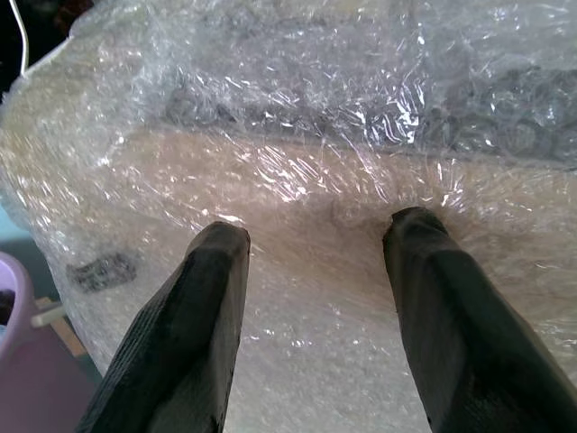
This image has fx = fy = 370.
1. Looking at this photo, what's the depth of pixel <471, 192>? Report lengths in meters.
Pixel <471, 192> sits about 0.092 metres away.
2. Which is at less depth: pixel <450, 144> or pixel <335, 404>?
That's pixel <450, 144>.
3. which is deeper pixel <210, 170> or pixel <405, 269>
Looks like pixel <210, 170>.
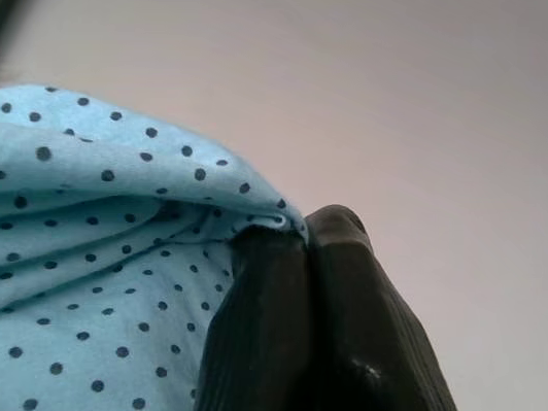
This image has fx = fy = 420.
4. Looking at this photo, what's the depth of pixel <24, 312>? Report lengths in meters.
Pixel <24, 312> sits about 0.081 metres away.
5. which is deeper pixel <46, 155> or pixel <164, 306>
Looks like pixel <164, 306>.
